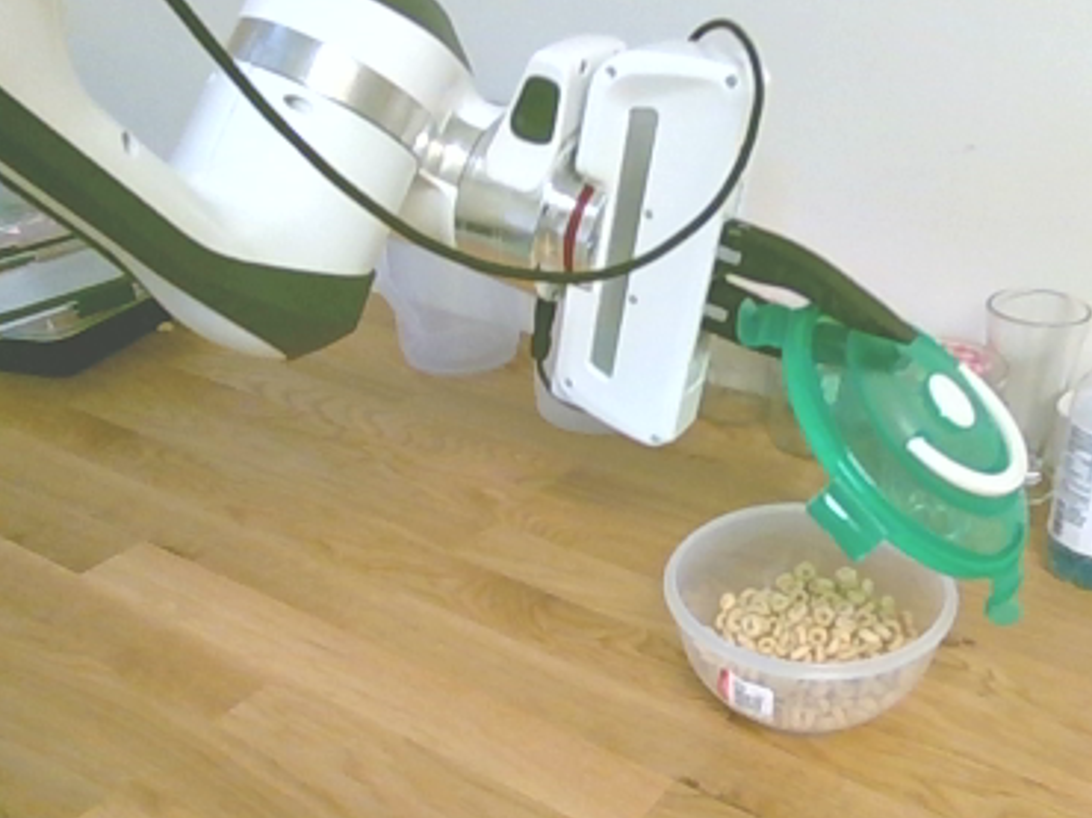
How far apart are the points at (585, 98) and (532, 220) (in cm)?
6.2
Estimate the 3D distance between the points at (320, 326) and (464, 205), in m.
0.100
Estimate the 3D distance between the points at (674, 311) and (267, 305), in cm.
18.9
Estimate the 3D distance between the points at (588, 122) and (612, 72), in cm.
2.7
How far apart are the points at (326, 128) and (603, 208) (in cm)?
13.5
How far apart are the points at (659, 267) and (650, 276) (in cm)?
0.7
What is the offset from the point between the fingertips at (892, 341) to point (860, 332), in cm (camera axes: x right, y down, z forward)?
-1.6, -0.3, -0.7
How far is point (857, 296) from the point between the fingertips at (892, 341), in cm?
2.7
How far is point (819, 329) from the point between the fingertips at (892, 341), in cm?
3.5
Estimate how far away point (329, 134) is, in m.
0.489
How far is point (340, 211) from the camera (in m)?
0.500
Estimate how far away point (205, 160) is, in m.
0.484
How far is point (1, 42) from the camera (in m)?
0.352
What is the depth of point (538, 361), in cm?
63.8
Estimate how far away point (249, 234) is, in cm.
47.7
